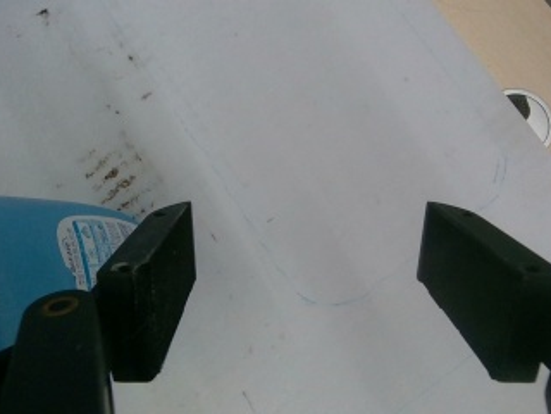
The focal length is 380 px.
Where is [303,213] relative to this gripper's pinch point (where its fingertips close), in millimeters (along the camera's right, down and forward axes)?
(11, -2, 143)

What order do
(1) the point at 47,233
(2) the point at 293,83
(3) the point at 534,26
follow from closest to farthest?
(1) the point at 47,233 → (2) the point at 293,83 → (3) the point at 534,26

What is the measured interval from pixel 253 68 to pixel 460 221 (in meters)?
0.216

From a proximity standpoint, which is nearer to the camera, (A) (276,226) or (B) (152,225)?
(B) (152,225)

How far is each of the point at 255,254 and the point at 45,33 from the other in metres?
0.224

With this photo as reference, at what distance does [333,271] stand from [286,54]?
0.158m

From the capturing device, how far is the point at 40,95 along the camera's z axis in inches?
10.46

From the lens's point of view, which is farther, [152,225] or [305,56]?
[305,56]

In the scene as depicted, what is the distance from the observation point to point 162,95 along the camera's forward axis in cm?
26.6

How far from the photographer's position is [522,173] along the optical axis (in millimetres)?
260

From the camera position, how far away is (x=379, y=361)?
24.2cm

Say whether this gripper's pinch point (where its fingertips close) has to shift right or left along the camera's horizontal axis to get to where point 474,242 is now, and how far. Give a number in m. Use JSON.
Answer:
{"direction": "right", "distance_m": 0.035}

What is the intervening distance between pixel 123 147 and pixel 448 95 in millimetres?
234

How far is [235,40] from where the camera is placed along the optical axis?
27.2 centimetres

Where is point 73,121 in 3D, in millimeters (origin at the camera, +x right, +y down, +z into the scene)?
(-143, -60, 263)

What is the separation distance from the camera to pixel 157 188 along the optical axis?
25.7cm

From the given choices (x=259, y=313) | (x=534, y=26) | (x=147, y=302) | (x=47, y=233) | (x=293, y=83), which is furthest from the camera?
(x=534, y=26)

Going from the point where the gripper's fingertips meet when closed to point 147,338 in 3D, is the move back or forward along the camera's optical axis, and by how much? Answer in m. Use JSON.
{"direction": "back", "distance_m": 0.040}

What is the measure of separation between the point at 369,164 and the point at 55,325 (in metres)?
0.229

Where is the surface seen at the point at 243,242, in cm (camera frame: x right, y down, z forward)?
(-2.1, 2.4, 25.2)

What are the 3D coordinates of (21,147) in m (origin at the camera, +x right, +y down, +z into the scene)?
(-0.179, -0.042, 0.260)

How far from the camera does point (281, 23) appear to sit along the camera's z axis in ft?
0.901

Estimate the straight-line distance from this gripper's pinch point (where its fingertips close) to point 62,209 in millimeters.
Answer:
107

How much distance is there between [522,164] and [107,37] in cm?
31.1

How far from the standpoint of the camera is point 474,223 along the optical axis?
8.9 cm

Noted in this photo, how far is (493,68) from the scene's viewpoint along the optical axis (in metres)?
0.290

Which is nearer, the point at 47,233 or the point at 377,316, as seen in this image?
the point at 47,233
